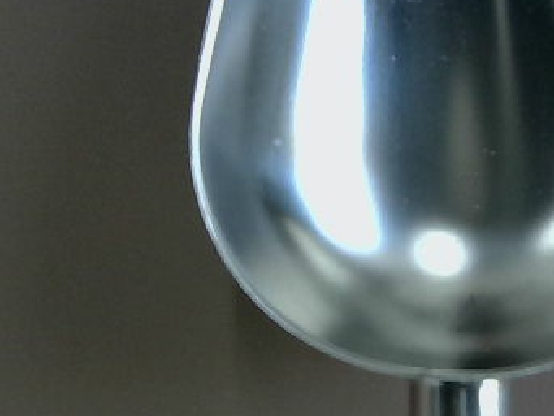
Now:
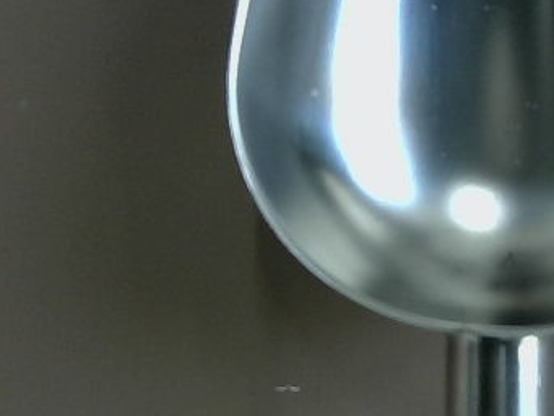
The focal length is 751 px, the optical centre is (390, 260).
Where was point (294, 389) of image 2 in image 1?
out of view
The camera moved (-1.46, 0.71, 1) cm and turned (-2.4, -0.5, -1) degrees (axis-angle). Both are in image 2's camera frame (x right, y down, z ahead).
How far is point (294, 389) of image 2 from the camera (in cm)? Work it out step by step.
In image 1: out of view, so can't triangulate
Estimated depth ≈ 18.8 cm
